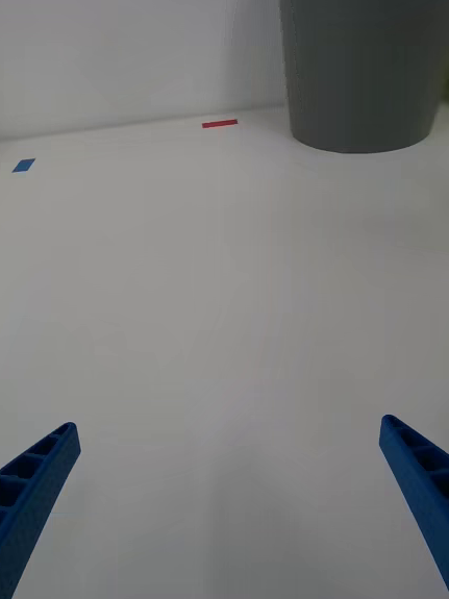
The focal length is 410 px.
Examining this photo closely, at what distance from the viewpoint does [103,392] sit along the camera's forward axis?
21.6cm

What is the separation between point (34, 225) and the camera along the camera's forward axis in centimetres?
38.3

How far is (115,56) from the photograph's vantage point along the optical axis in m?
0.518

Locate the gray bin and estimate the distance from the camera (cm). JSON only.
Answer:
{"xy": [365, 63], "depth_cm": 36.7}

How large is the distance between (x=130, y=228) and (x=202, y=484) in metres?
0.245

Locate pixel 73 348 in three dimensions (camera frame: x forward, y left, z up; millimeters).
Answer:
(247, 91, -30)

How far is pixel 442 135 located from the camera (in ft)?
1.427

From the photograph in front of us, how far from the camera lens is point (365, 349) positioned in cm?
21.8

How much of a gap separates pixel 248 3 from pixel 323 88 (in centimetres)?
18.0

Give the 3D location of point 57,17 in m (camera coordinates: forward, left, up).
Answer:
(0.492, 0.195, 0.330)

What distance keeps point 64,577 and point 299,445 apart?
0.339ft

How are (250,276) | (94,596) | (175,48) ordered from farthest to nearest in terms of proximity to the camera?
(175,48) > (250,276) > (94,596)

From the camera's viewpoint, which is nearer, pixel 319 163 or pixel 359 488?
pixel 359 488

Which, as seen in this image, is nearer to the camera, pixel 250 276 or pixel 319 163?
pixel 250 276

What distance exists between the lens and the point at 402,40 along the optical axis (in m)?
0.352

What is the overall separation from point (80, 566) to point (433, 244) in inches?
11.13

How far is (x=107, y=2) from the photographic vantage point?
48.3cm

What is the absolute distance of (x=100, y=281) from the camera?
0.301 metres
